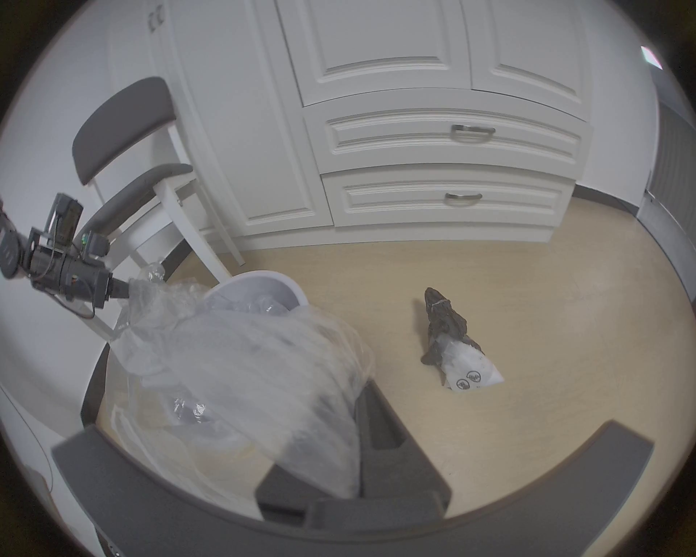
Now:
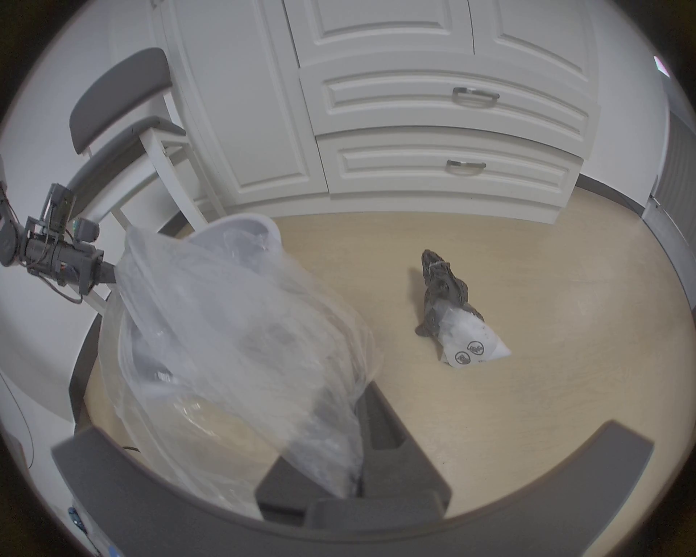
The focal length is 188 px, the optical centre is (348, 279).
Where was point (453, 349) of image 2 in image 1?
[454, 376]
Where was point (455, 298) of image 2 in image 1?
[455, 333]
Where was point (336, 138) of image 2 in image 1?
[340, 176]
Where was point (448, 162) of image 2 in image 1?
[446, 195]
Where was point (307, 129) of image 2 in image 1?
[312, 167]
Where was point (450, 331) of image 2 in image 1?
[452, 362]
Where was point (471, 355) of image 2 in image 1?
[470, 382]
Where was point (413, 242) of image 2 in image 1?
[415, 272]
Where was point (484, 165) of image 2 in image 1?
[480, 196]
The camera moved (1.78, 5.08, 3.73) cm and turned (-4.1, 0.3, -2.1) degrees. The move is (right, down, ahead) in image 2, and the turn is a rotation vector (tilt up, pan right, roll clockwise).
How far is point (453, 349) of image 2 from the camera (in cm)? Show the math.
Same point in image 1: (454, 376)
Lens distortion: too large to triangulate
Depth ~ 25.8 cm
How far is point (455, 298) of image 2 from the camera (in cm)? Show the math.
Same point in image 1: (455, 333)
Lens distortion: too large to triangulate
Depth ~ 26.1 cm
